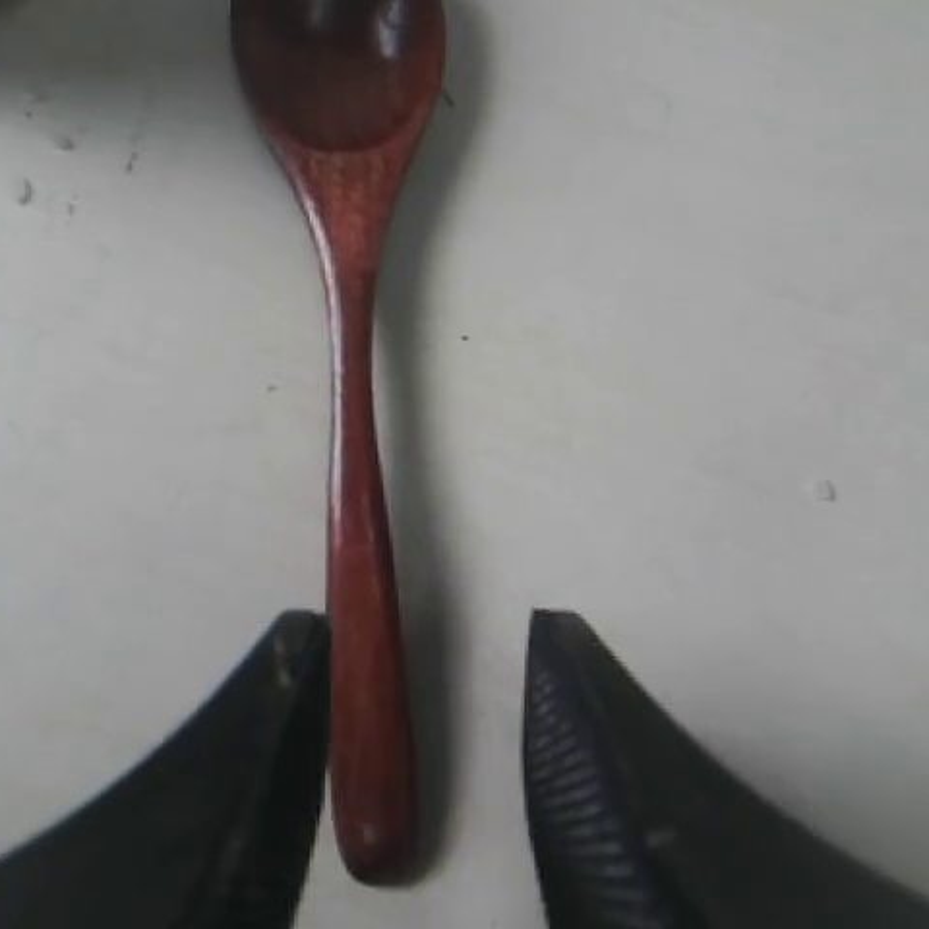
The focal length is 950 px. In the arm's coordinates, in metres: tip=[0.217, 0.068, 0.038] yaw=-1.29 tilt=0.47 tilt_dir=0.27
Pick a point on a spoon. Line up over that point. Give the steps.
Spoon: pixel (339, 76)
Spot straight below the gripper: (427, 632)
Gap right in the image ≈ -0.018 m
Gap up in the image ≈ 0.102 m
Image right, in the arm's axes = (cos(yaw), sin(yaw)) = (cos(-1.29), sin(-1.29)) = (0.277, -0.961)
Image up, in the arm's axes = (-sin(yaw), cos(yaw)) = (0.961, 0.277)
Move = gap right · image right + gap up · image up = -0.018 · (0.277, -0.961) + 0.102 · (0.961, 0.277) = (0.093, 0.046) m
Goal = tip + move = (0.217, 0.068) + (0.093, 0.046) = (0.310, 0.114) m
Distance to move = √(0.093² + 0.046²) = 0.104 m
Lined up to begin with (within 0.02 m)? 0.104 ≥ 0.02, so no
